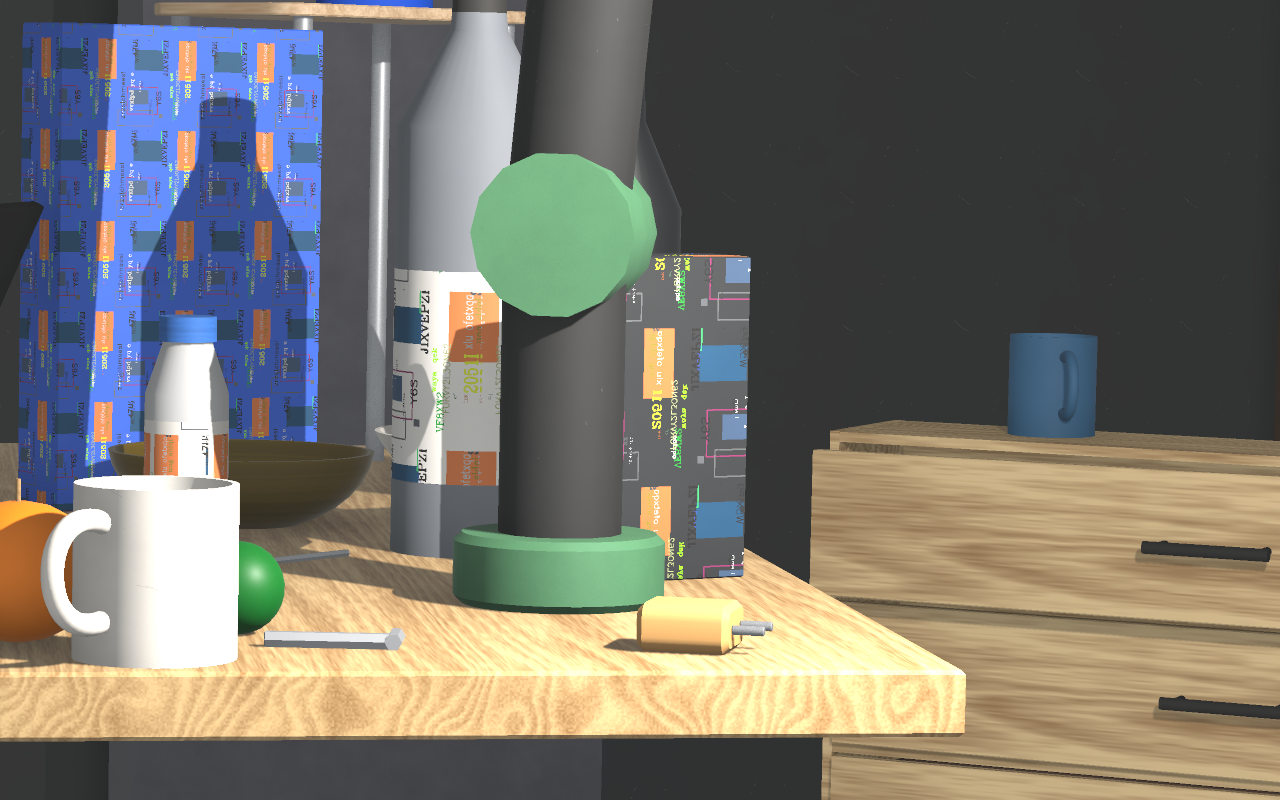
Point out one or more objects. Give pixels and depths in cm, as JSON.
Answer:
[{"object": "hex key", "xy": [335, 639], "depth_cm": 187.4}]

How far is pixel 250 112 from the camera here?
8.247ft

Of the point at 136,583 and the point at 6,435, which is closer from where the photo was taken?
the point at 136,583

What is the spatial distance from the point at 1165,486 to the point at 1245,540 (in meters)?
0.083

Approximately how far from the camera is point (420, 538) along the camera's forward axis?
226.0 cm

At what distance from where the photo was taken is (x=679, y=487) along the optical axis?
2.170m

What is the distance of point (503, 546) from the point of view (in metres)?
2.021

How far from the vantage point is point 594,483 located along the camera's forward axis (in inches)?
80.20

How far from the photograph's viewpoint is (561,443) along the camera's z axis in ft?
6.663

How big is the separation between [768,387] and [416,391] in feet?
11.601

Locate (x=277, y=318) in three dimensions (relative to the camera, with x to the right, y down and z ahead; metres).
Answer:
(-0.221, -0.050, 2.535)

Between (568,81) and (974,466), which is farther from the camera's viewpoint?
(974,466)

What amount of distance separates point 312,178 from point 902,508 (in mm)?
1228

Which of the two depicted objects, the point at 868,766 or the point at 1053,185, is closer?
the point at 868,766

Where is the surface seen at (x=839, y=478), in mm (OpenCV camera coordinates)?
(177, 70, 3692)

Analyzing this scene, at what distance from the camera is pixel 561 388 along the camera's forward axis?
2029mm

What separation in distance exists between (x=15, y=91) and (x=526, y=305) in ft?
11.392

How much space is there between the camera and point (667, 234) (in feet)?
7.919
